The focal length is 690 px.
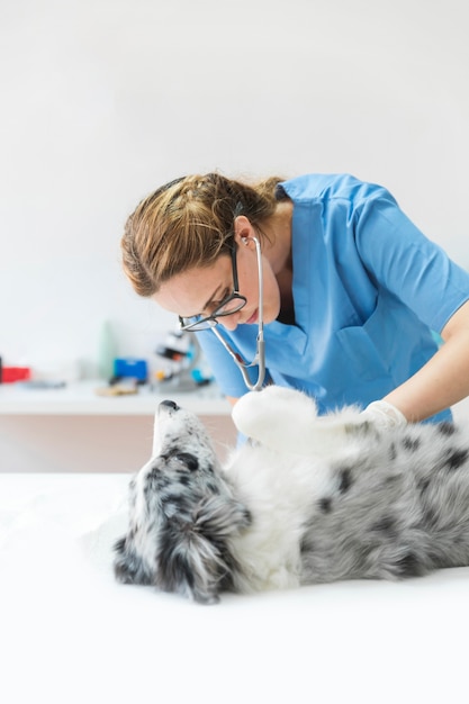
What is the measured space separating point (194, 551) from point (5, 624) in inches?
11.6

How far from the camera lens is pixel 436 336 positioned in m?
2.77

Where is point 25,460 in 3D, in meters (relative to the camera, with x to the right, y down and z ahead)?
(-1.03, 0.53, 3.40)

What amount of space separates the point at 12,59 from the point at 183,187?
7.20ft

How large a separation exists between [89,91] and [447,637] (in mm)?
2953

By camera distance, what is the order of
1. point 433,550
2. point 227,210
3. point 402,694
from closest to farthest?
point 402,694
point 433,550
point 227,210

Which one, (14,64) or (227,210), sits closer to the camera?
(227,210)

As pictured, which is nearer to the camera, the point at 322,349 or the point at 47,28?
the point at 322,349

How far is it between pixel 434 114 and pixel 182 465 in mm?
2510

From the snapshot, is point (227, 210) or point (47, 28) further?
point (47, 28)

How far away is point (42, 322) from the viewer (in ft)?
11.2

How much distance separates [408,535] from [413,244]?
2.19ft

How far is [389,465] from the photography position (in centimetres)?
116

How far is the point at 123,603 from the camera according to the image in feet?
3.51

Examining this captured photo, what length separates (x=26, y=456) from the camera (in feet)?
11.1

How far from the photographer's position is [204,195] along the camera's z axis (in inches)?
59.2

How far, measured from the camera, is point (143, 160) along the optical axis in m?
3.27

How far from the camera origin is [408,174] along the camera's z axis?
124 inches

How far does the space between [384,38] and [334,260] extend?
1.85 metres

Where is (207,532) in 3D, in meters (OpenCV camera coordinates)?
(-0.04, 0.28, 1.06)

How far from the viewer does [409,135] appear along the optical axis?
313 cm

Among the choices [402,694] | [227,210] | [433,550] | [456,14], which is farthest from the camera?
[456,14]

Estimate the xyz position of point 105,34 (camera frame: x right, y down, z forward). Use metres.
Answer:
(-0.59, -1.46, 3.17)
